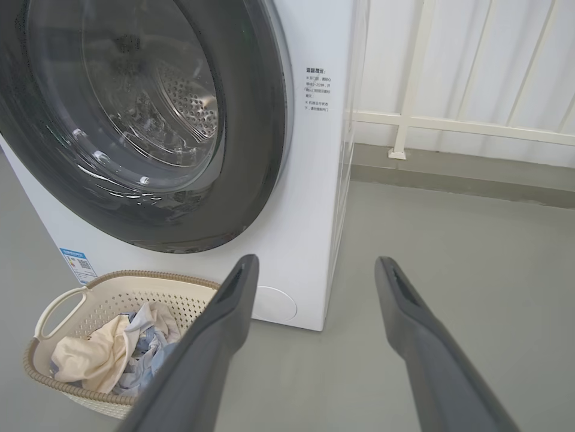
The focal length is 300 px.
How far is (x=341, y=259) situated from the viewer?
76.7 centimetres

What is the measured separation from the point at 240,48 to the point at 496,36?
102.3 centimetres

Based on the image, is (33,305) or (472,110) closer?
(33,305)

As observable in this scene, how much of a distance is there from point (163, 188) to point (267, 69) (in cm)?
27.3

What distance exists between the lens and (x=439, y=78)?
101.3 cm

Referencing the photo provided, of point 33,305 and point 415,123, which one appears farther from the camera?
point 415,123

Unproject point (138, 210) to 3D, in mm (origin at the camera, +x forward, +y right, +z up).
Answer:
(472, -228, 8)

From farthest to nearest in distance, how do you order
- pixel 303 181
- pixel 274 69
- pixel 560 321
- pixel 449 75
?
1. pixel 449 75
2. pixel 560 321
3. pixel 303 181
4. pixel 274 69

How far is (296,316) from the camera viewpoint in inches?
22.01

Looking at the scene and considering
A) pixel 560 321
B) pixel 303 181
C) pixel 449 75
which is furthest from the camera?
pixel 449 75

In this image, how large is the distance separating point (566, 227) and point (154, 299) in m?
1.178

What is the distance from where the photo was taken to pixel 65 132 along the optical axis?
1.537ft

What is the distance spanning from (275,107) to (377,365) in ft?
1.554

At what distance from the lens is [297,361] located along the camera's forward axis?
544mm

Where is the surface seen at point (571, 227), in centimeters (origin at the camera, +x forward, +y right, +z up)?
(87.6, 89.8, -3.6)

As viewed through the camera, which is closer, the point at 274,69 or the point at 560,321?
the point at 274,69

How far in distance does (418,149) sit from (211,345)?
4.336 ft

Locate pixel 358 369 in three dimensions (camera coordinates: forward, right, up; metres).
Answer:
(0.526, 0.125, -0.273)

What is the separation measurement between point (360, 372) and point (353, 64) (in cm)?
48.9

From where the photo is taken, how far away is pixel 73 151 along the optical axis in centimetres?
47.5

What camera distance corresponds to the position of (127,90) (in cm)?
45.6

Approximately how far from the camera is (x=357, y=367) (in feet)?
1.739

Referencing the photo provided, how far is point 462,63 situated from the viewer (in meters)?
0.967
